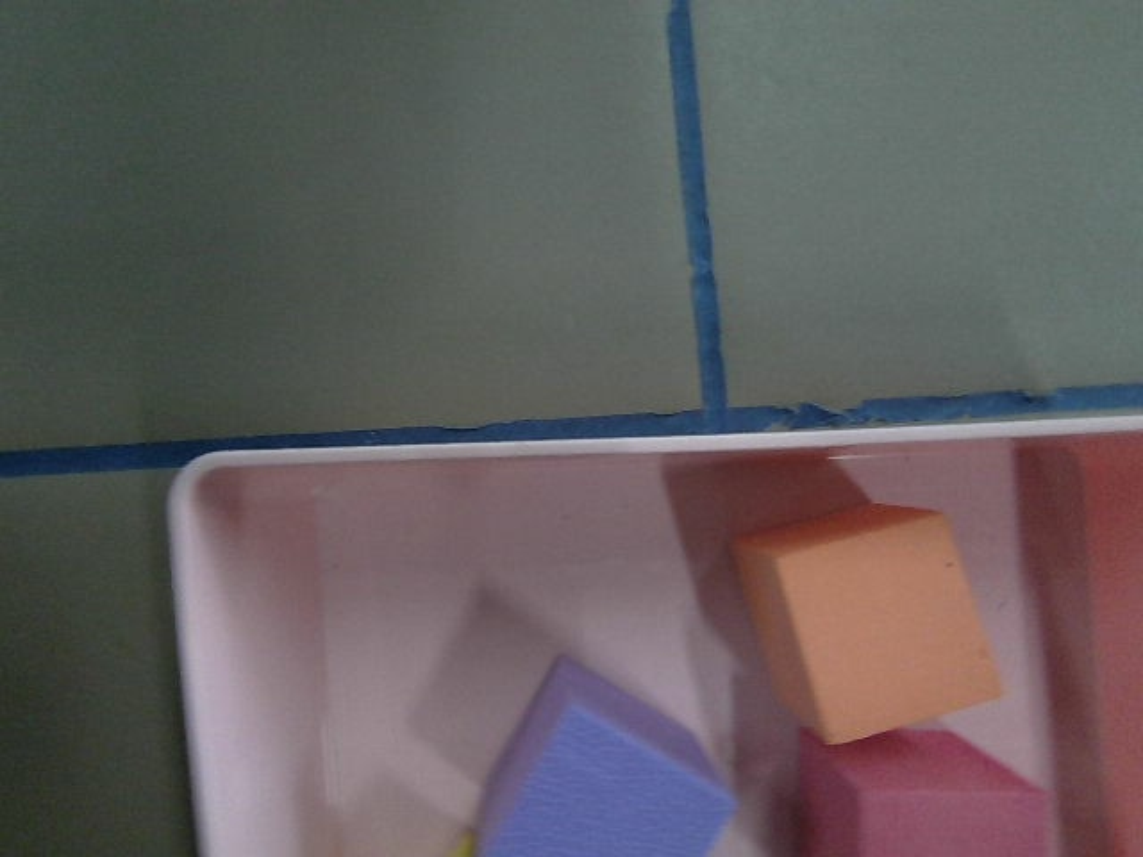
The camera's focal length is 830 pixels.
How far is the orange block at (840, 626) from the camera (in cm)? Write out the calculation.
Physical span ≈ 7.5 cm
Endpoints: (764, 650), (967, 587)
Span in pixels = sqrt((967 - 764)^2 + (650 - 587)^2) = 213 px
Depth = focal length * physical span / span in pixels = 830 * 7.5 / 213 = 29.2 cm
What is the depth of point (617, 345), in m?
0.329
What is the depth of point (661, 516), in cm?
32.7
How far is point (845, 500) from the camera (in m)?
0.330
